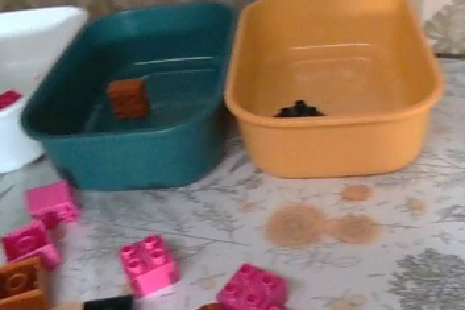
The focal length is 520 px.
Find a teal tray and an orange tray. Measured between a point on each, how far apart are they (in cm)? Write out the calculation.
Teal tray: pixel (171, 45), depth ≈ 57.1 cm
Orange tray: pixel (345, 49), depth ≈ 55.2 cm
Difference across the image ≈ 19.0 cm
Depth difference = 57.1 - 55.2 = 1.9 cm
Distance = sqrt(difference across the image^2 + depth difference^2) = sqrt(19.0^2 + 1.9^2) = 19.1 cm
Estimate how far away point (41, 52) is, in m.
0.61
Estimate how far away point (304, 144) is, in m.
0.38
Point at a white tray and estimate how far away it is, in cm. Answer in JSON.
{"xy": [23, 38], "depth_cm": 60.9}
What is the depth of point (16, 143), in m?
0.44
